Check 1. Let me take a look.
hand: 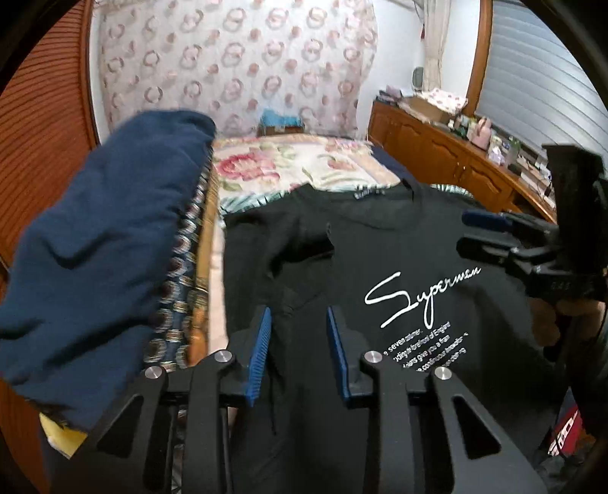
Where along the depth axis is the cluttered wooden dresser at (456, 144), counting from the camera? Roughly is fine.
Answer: 117cm.
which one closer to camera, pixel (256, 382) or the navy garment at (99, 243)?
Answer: Pixel (256, 382).
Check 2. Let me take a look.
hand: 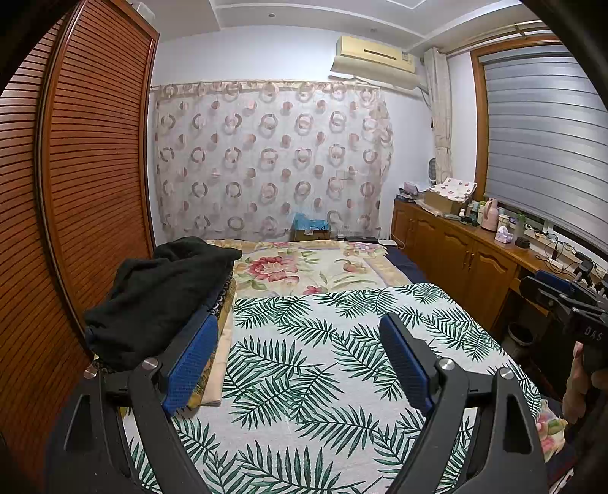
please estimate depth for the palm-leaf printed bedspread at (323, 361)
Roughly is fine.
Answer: 35cm.
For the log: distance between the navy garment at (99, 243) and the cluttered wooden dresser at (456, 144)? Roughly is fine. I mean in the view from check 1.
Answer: 176cm.
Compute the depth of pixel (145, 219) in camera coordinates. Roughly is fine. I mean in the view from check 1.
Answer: 13cm.
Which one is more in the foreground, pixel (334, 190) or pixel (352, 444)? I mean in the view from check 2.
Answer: Pixel (352, 444).
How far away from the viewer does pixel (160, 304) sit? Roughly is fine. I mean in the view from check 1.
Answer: 13cm.
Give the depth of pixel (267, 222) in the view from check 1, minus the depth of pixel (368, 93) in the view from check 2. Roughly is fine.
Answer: -157cm.
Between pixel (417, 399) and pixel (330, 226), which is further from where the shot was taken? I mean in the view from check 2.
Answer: Pixel (330, 226).
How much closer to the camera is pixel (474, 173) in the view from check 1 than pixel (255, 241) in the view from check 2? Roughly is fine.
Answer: 119cm.
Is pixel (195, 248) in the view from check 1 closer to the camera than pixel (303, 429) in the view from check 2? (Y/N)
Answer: Y.
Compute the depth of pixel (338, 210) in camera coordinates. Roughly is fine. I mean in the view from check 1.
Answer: 31cm.
